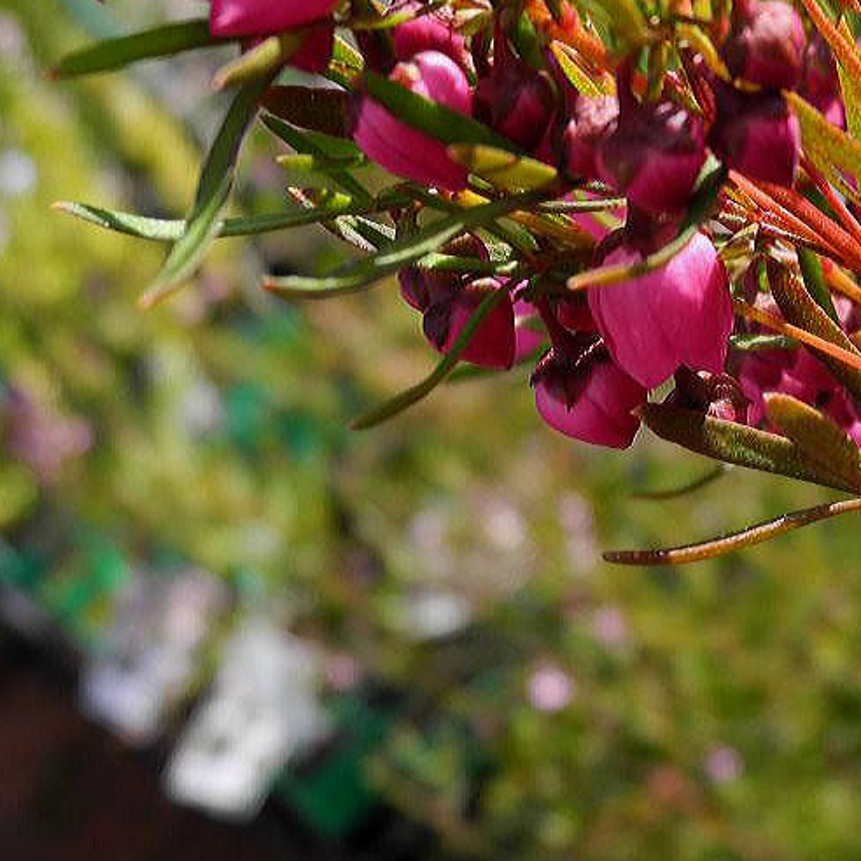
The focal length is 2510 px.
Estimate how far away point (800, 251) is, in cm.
20.3
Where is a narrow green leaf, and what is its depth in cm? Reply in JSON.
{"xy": [209, 193], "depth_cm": 17.5}
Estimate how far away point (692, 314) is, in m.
0.18
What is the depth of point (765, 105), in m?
0.18
